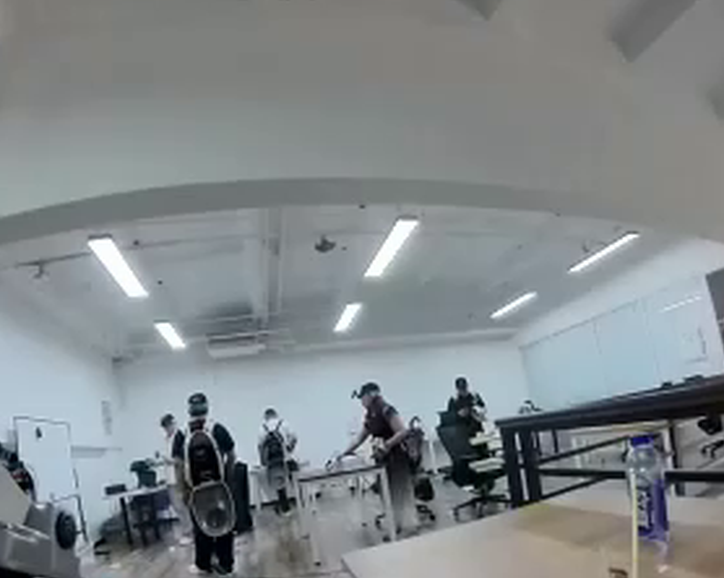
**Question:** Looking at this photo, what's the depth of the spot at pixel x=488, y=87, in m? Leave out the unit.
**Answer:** 2.27

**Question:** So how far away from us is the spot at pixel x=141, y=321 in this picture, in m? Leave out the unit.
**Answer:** 5.07

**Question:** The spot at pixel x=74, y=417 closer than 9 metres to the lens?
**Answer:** yes

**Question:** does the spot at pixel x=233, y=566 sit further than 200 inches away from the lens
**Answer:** no

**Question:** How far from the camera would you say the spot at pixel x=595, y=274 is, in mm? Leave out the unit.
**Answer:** 5178

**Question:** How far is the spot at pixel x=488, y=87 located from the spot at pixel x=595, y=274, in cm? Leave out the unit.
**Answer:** 394

